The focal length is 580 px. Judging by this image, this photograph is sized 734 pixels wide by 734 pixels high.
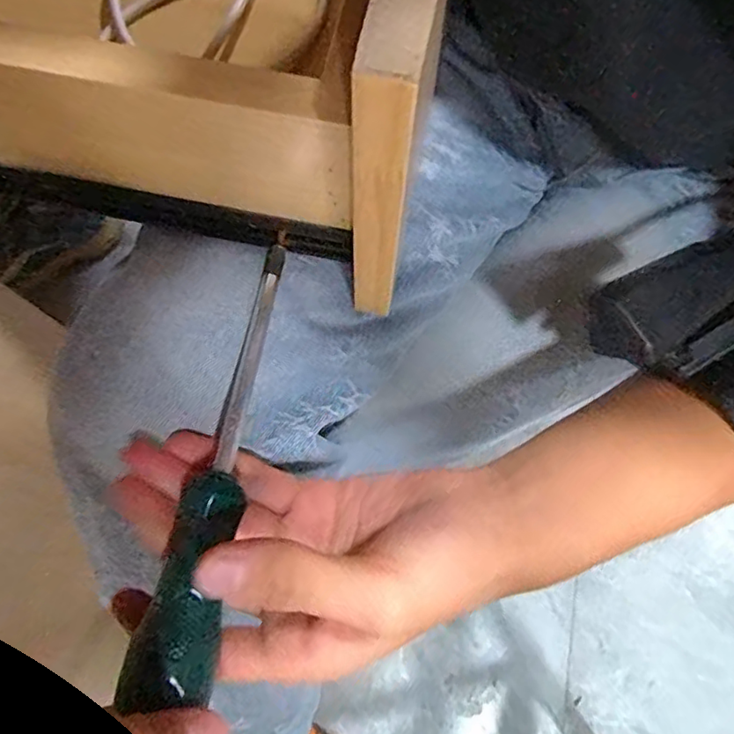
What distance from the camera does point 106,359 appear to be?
0.762 ft

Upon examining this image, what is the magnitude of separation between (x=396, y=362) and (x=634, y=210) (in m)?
0.17

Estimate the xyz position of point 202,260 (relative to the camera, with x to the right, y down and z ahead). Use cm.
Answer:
(-7.1, -4.6, 25.2)

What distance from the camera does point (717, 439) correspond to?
0.724 feet

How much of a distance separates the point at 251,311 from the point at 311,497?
8.2cm

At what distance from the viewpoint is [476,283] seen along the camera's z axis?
13.16 inches

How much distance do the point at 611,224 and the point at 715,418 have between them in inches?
5.91

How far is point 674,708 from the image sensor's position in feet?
2.46

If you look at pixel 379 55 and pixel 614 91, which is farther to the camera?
pixel 614 91

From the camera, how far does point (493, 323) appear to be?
327mm

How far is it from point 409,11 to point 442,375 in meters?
0.20

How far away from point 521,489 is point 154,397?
15.0 centimetres

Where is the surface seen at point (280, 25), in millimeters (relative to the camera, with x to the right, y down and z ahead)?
(-45, -176, 299)

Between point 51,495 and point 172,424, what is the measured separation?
0.29m

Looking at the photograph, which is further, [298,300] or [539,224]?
[539,224]

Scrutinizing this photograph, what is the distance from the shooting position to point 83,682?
0.57 m

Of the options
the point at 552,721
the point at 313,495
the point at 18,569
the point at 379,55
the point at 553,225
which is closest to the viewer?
the point at 379,55

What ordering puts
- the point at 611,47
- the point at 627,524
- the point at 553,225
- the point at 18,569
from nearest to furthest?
the point at 627,524
the point at 611,47
the point at 553,225
the point at 18,569

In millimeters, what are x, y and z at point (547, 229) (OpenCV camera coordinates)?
(107, -82, 345)

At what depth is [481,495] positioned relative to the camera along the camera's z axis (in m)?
0.22

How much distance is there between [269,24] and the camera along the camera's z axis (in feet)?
0.98

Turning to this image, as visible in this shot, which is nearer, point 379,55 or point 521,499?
point 379,55

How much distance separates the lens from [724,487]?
22.0 cm
